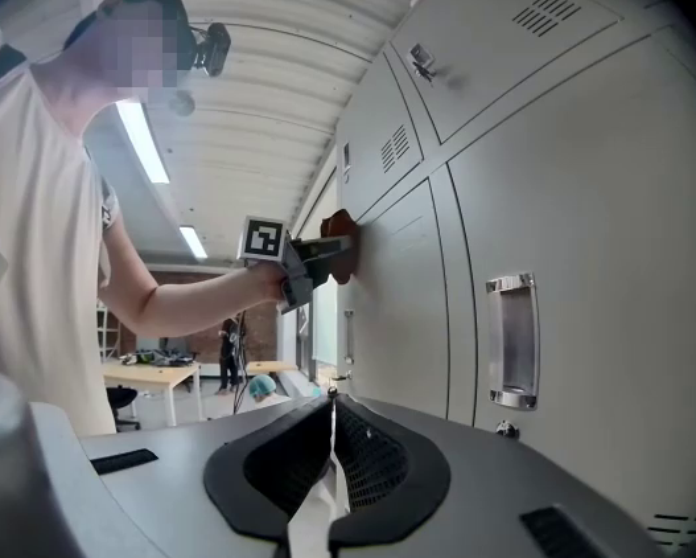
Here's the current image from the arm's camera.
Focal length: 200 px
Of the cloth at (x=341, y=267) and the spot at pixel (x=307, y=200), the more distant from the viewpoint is the spot at pixel (x=307, y=200).
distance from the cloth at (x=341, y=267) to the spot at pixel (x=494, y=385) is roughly 290 mm
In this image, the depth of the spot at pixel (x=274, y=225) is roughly 286 mm.
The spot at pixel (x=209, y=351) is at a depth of 3393 mm.
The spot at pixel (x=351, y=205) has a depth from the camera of 434 mm.
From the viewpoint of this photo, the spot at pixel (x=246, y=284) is 292 mm away.
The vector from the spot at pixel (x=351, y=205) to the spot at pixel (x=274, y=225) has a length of 207 mm.
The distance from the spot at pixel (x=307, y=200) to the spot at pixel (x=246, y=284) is 2270 mm.
